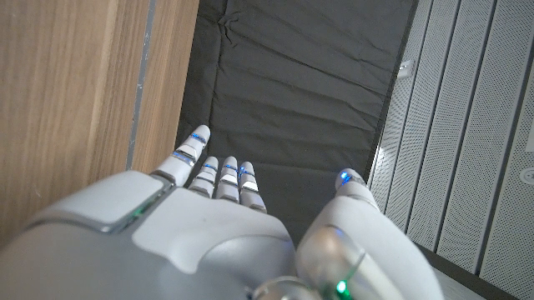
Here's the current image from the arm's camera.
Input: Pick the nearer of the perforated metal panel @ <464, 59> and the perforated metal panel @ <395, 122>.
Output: The perforated metal panel @ <464, 59>
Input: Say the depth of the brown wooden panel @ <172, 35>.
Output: Roughly 34.2cm
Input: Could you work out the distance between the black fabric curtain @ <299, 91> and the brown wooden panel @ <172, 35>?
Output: Roughly 47.6cm
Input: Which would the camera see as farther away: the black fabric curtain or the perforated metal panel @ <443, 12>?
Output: The perforated metal panel
